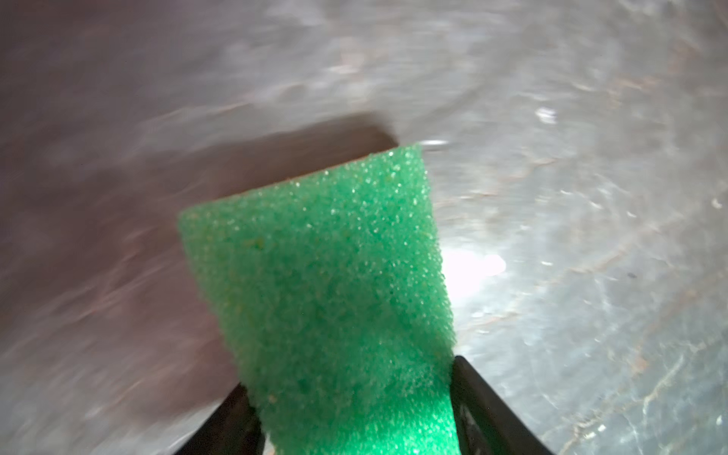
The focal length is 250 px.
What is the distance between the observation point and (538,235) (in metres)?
0.110

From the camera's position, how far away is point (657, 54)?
0.103 meters

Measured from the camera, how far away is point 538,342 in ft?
0.404

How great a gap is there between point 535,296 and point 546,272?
0.46 inches

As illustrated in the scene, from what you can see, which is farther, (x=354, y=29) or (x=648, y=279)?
(x=648, y=279)

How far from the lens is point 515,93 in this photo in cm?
9.5

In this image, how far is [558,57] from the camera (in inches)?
3.77

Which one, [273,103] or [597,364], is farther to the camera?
[597,364]

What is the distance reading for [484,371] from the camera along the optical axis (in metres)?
0.120

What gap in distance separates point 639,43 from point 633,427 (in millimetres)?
192

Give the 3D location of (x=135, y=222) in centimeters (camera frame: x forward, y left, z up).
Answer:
(8.0, 7.1, 0.1)

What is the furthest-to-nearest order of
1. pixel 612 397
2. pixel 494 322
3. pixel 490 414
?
1. pixel 612 397
2. pixel 494 322
3. pixel 490 414

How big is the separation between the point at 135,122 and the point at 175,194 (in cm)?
2.1

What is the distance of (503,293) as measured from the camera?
0.371 ft

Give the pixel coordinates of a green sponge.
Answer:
[315,256]

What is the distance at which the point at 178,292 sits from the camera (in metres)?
0.087

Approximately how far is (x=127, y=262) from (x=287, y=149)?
2.42 inches

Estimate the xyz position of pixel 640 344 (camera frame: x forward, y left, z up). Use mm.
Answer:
(137, -150, -60)
